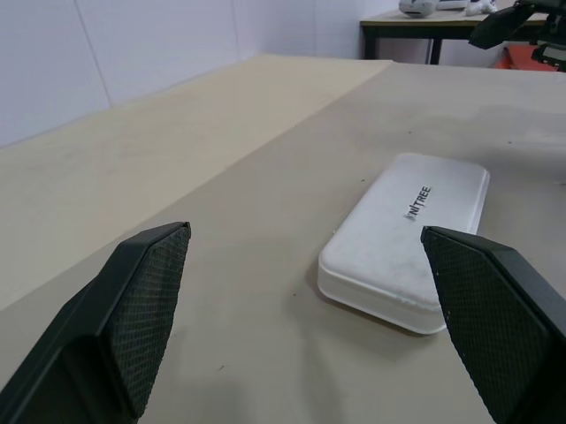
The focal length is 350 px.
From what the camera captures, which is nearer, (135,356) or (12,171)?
(135,356)

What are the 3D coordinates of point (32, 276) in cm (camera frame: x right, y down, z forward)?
(-19.7, 5.0, 27.1)

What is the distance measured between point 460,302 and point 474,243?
1.5cm

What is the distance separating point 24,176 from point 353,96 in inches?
19.22

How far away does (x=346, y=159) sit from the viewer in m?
0.40

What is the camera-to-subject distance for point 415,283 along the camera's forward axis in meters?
0.19

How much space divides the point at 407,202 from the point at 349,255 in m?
0.08

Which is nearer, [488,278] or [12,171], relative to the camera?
[488,278]

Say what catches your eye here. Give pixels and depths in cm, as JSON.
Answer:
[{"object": "case", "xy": [407, 238], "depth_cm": 22.4}]

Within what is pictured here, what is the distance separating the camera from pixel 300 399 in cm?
17.6

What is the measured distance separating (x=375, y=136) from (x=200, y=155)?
22.1 cm

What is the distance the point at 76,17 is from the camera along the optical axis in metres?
0.56

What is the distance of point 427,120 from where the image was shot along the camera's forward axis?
0.47 m

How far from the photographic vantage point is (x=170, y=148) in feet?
1.51

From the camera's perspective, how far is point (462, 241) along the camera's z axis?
84mm

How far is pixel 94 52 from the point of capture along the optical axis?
595 millimetres

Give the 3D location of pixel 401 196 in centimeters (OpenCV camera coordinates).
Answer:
(9.3, -1.4, 27.1)

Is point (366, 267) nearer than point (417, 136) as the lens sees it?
Yes
